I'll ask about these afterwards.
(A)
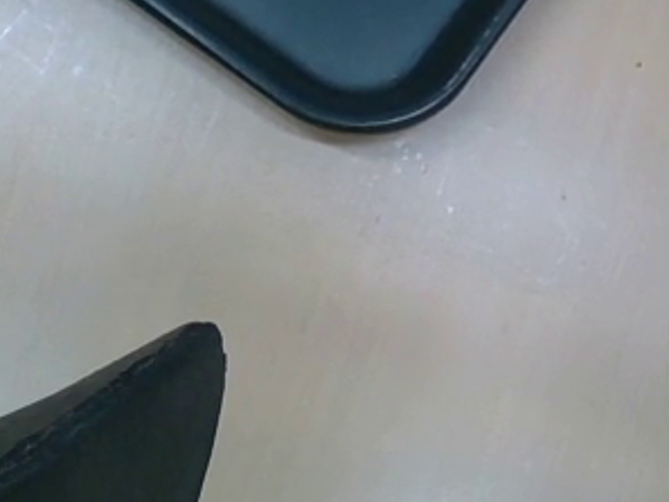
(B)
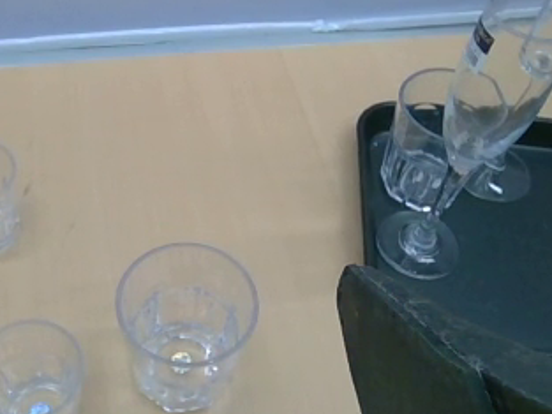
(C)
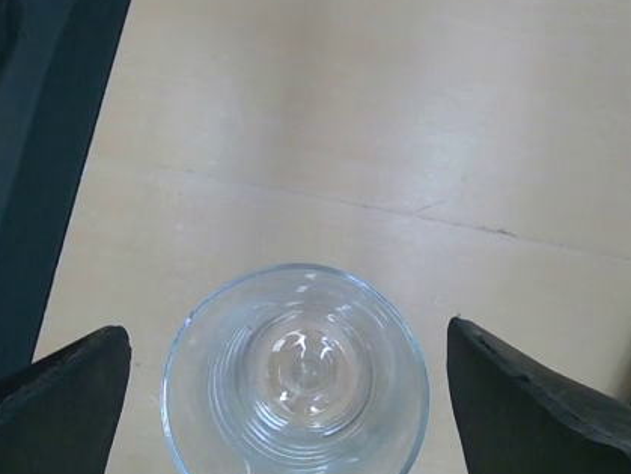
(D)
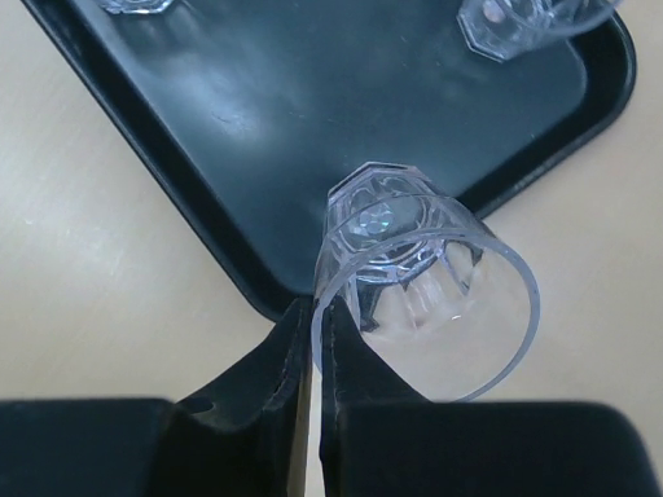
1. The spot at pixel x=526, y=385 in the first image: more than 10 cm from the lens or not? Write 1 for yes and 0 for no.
1
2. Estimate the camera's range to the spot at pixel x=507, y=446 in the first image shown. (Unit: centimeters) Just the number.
28
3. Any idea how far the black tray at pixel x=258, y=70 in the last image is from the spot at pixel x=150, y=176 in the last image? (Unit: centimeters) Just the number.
8
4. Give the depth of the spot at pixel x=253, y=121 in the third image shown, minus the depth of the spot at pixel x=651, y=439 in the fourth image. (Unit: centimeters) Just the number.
7
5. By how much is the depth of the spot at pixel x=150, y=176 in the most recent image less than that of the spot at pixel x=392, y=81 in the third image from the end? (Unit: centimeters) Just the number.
41
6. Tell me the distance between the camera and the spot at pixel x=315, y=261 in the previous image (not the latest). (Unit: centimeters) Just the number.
35
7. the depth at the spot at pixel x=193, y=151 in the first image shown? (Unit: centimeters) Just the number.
28
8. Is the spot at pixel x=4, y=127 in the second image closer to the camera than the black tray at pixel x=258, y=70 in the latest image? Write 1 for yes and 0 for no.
0
